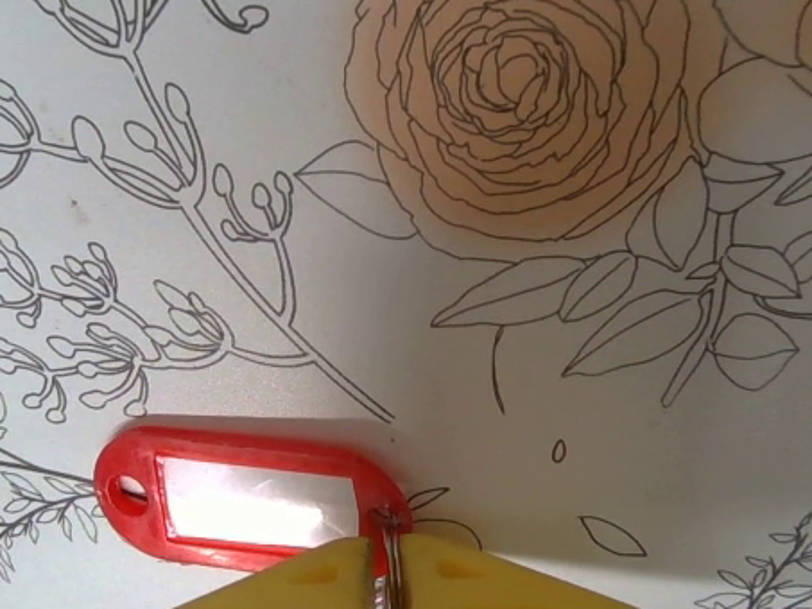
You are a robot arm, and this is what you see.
Input: How much further along its pointing direction must the tool tip go to reach the level of the wallpaper?
Output: ~0.9 cm.
Input: How much further along its pointing direction must the tool tip go to reach the level of the red tag?
Output: ~1.3 cm.
Input: In the wrist view, how should the gripper be shifted to sit in line with the red tag?
Output: Left: 2.8 cm, then up: 0.1 cm.
Input: How should I move, left or right, to get my gripper in line with the wallpaper?
Output: Right.
Input: In the picture from the camera on the wrist, what's the up/down difference between the wallpaper and the gripper's direction line?
Output: Up: 5.0 cm.
